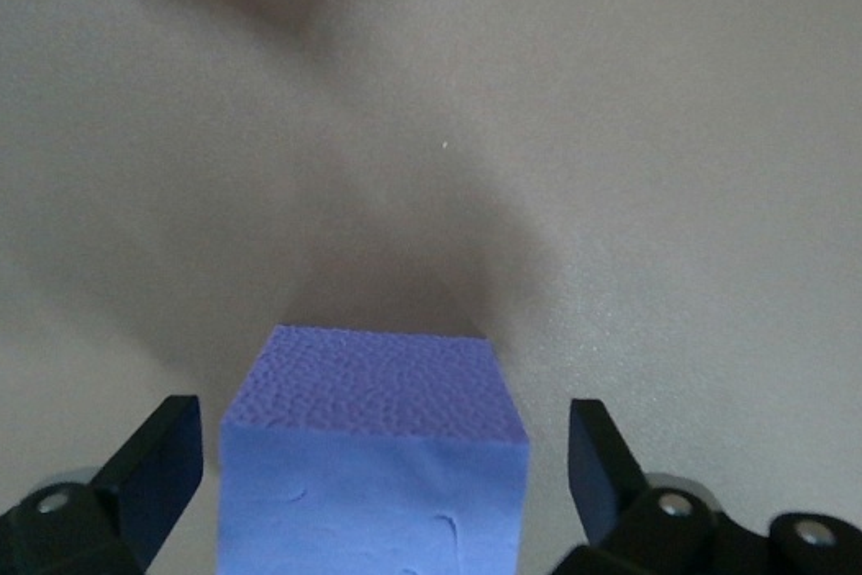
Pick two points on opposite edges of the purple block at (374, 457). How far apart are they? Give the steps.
True size ≈ 5.8 cm
Endpoints: (222, 452), (527, 462)
Size in pixels = sqrt((527 - 222)^2 + (462 - 452)^2) = 305 px
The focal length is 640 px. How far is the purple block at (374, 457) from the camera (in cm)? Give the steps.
Depth = focal length * true size / size in pixels = 640 * 5.8 / 305 = 12.2 cm
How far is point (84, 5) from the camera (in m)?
0.165
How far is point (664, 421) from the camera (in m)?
0.186
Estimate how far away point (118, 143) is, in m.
0.170
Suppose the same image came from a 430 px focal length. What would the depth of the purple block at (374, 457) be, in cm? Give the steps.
Depth = focal length * true size / size in pixels = 430 * 5.8 / 305 = 8.2 cm
